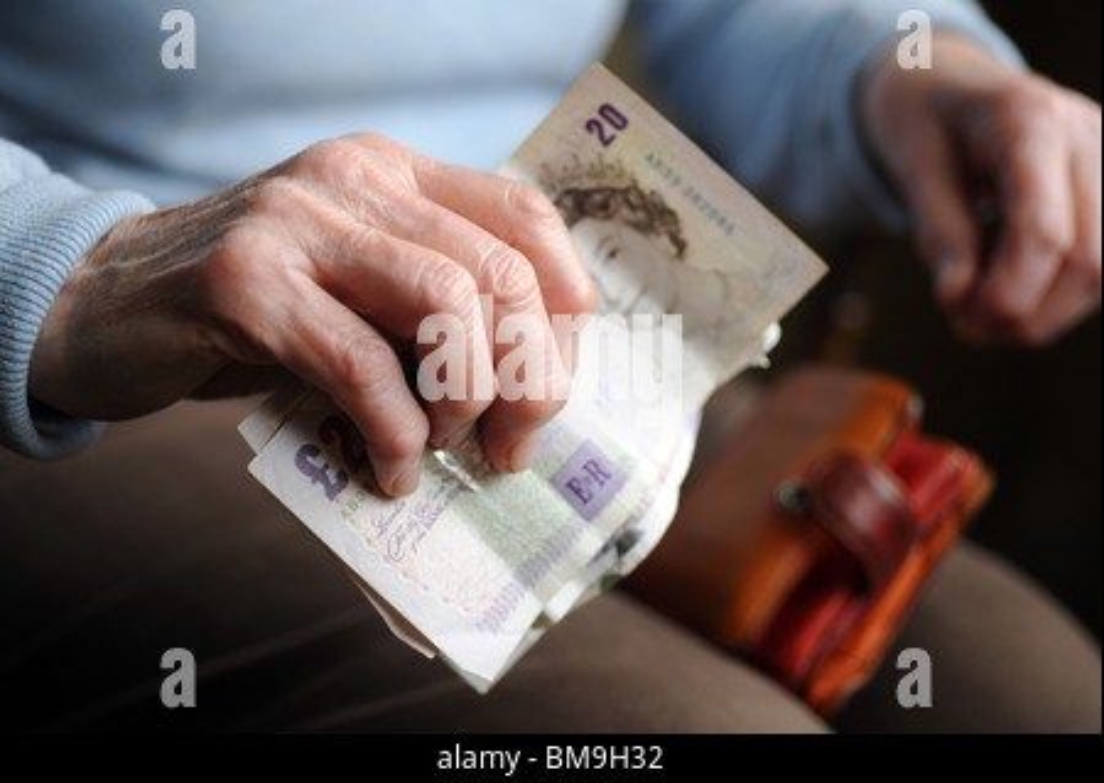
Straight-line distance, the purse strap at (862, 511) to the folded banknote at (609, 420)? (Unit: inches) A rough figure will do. 4
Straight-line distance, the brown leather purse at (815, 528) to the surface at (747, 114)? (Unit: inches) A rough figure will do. 7
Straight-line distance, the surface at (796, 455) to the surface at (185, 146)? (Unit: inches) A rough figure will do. 9
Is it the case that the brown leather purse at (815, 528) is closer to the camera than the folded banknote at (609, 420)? no
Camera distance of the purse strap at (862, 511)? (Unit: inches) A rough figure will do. 19
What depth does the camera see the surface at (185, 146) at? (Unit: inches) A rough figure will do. 18
